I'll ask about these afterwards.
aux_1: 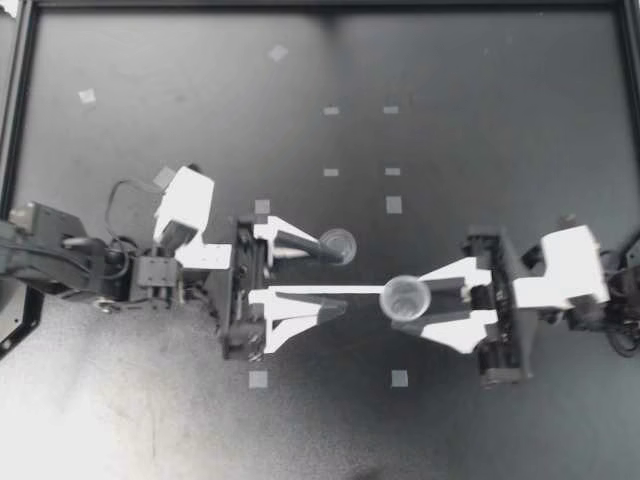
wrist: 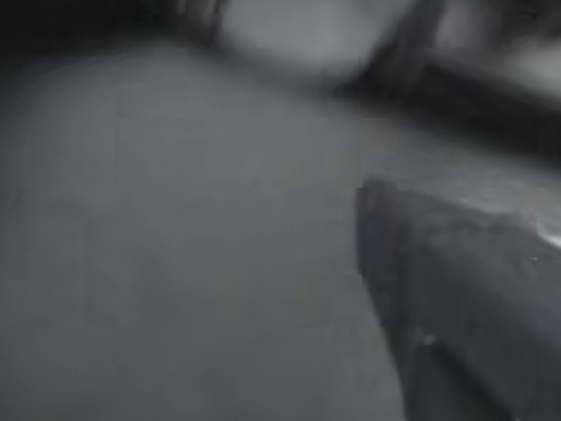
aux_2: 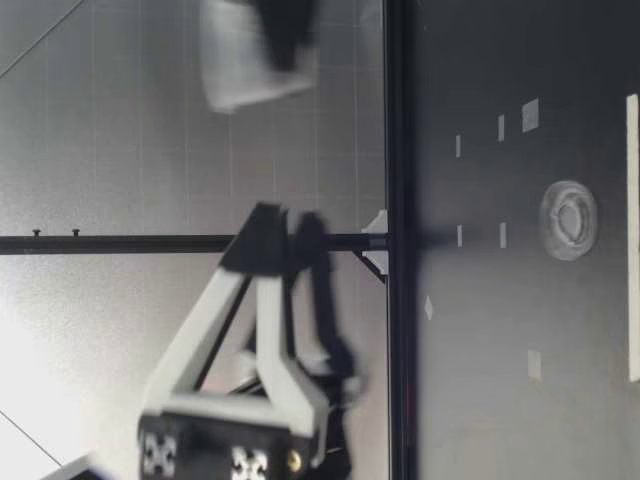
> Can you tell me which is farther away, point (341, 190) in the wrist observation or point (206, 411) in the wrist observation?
point (341, 190) in the wrist observation
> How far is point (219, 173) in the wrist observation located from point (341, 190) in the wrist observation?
5.1 cm
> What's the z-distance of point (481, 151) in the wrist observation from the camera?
59.3 cm
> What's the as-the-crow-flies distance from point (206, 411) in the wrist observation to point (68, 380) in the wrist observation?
4.1 cm
